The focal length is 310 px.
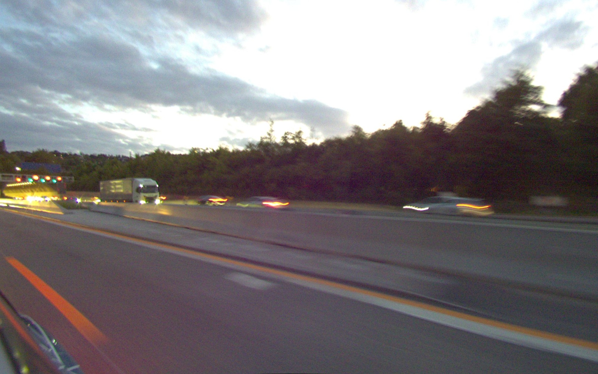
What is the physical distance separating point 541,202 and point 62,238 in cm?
3312

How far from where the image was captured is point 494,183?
97.1ft

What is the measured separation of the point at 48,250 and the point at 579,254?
1109 cm

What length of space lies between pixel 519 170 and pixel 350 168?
702 inches

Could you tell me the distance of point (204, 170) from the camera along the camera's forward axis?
75.5 meters

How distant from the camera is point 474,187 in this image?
31.1 meters

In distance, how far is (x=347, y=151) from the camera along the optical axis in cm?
4326

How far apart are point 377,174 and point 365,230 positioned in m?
33.3

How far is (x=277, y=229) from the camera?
26.9 ft

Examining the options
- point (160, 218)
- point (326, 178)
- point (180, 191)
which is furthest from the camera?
point (180, 191)

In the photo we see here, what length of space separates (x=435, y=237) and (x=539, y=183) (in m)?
31.1

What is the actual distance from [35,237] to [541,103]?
4124 cm

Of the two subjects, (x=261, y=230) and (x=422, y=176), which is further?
(x=422, y=176)

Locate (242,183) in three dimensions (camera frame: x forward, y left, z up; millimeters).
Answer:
(53551, 8918, 430)

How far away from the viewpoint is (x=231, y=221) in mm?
9791

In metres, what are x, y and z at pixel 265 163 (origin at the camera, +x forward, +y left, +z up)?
(55.73, 5.21, 3.94)

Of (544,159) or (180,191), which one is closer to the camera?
(544,159)

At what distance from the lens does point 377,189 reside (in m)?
37.2

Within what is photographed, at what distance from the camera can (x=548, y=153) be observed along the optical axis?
3191 cm

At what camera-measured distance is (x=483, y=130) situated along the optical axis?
29835 mm

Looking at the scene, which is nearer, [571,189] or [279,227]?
[279,227]

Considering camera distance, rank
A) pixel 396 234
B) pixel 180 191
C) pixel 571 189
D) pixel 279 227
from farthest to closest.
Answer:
pixel 180 191 > pixel 571 189 > pixel 279 227 > pixel 396 234

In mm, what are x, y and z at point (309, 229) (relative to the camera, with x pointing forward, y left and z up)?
(7398, -352, -1007)
